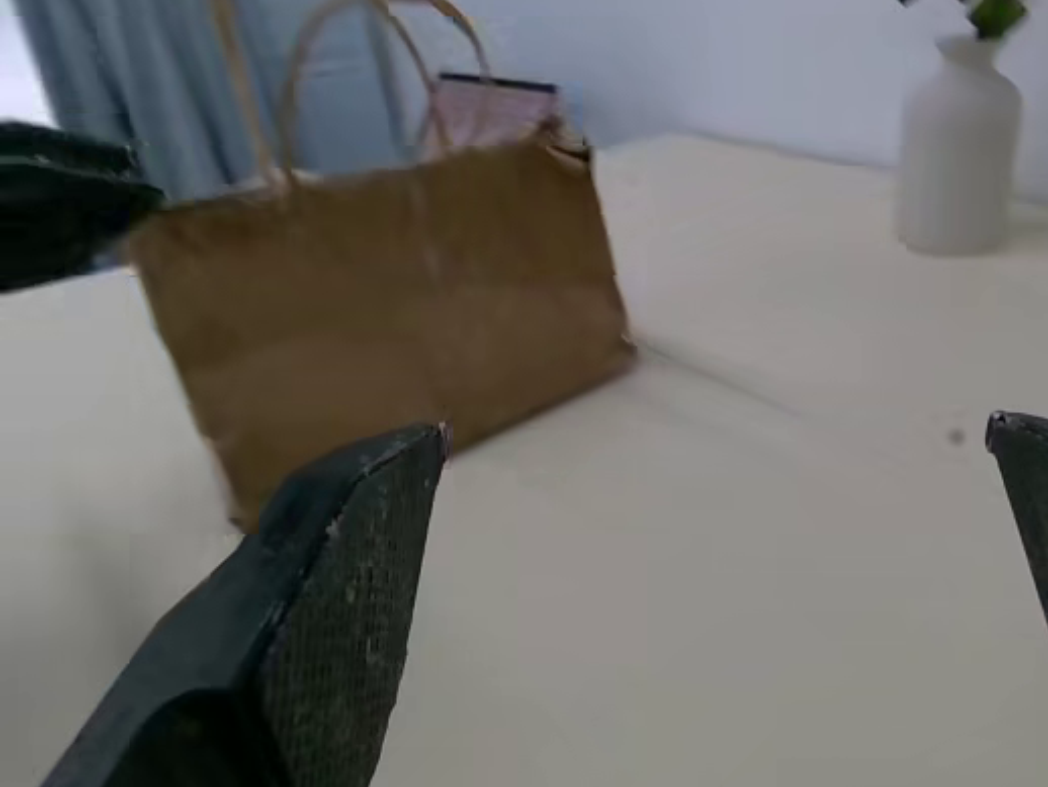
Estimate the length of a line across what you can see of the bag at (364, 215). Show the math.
Physical size ≈ 18.5 cm
Edge pixels: (151, 303), (559, 135)
Size in pixels = √((559 - 151)² + (303 - 135)²) = 441 px
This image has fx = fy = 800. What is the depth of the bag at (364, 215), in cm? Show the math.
Depth = focal length × physical size / size in pixels = 800 × 18.5 / 441 = 33.6 cm
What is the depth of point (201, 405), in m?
0.304
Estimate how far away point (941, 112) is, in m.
0.527
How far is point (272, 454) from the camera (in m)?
0.316
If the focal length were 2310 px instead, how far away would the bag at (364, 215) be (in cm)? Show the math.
Depth = focal length × physical size / size in pixels = 2310 × 18.5 / 441 = 96.9 cm
